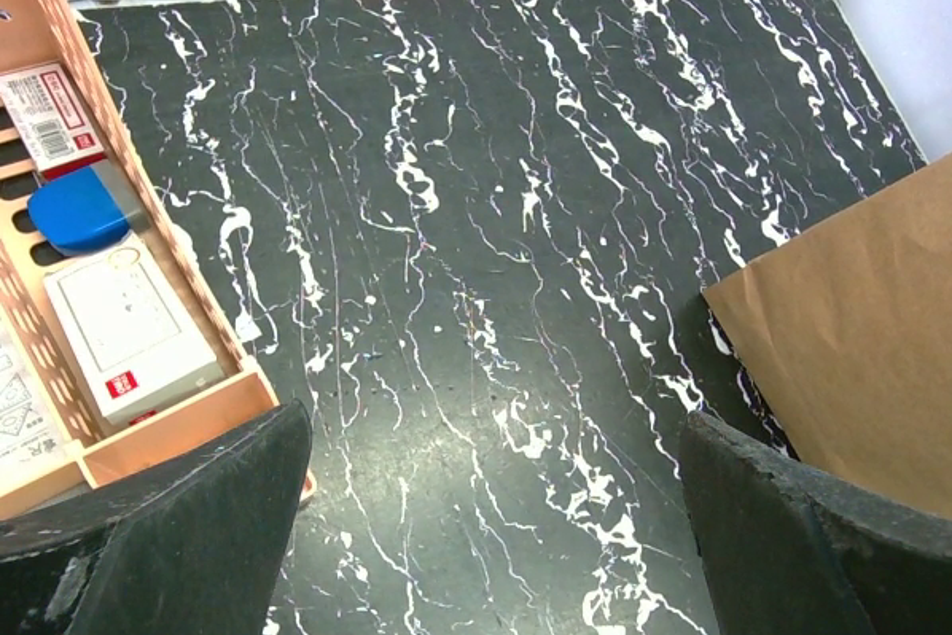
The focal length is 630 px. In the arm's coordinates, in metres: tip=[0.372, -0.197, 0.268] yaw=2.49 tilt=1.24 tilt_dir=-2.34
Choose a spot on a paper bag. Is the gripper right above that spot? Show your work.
Paper bag: at (871, 328)
Spot straight below the gripper: (363, 514)
Gap right in the picture ~ 0.275 m
Gap up in the picture ~ 0.105 m
Picture right, in the arm's axes = (cos(yaw), sin(yaw)) = (cos(2.49), sin(2.49)) = (-0.795, 0.606)
Picture up, in the arm's axes = (-sin(yaw), cos(yaw)) = (-0.606, -0.795)
Move = gap right * picture right + gap up * picture up = 0.275 * (-0.795, 0.606) + 0.105 * (-0.606, -0.795) = (-0.282, 0.083) m
New position = tip + move = (0.372, -0.197) + (-0.282, 0.083) = (0.090, -0.114) m
Distance to move = sqrt((-0.282)**2 + 0.083**2) = 0.294 m
Lined up (within 0.02 m)? 0.294 >= 0.02, so no
